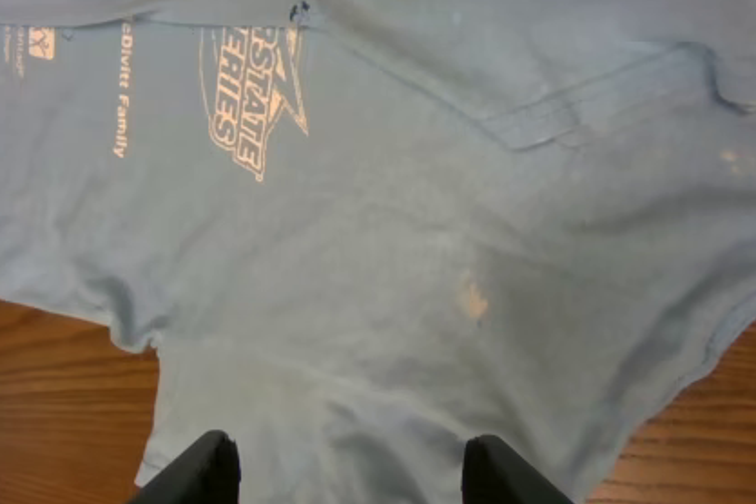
### how far forward must the claw go to be level with the T-shirt seen at (403, 285)
(Unit: inches) No need to be exact. Don't use digits.
seven inches

### Sideways move to line up with the T-shirt seen at (403, 285), please. (Unit: inches) No need to be exact. Don't use digits.
right by one inch

